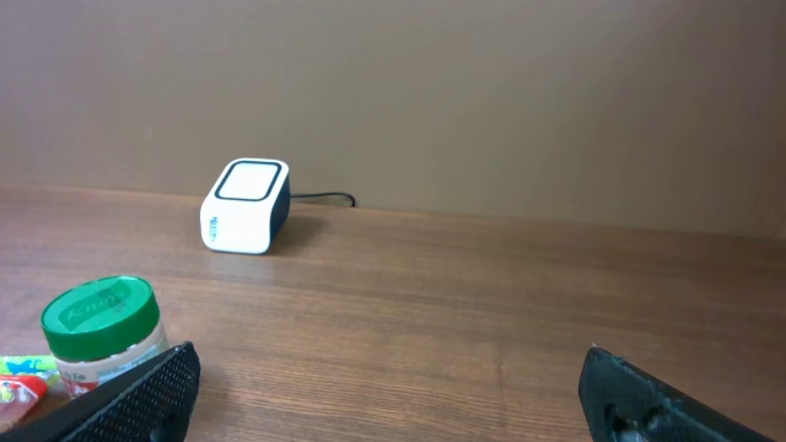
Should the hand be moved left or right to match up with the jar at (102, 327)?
left

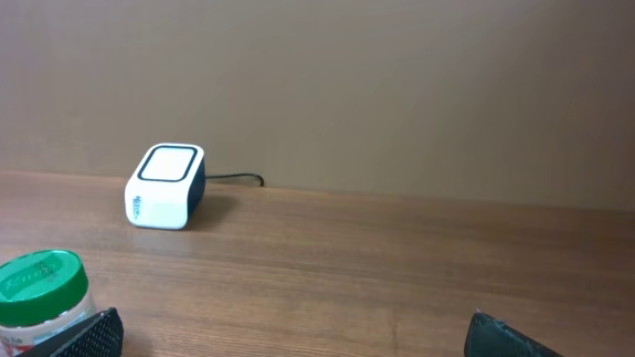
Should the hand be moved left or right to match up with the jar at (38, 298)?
left

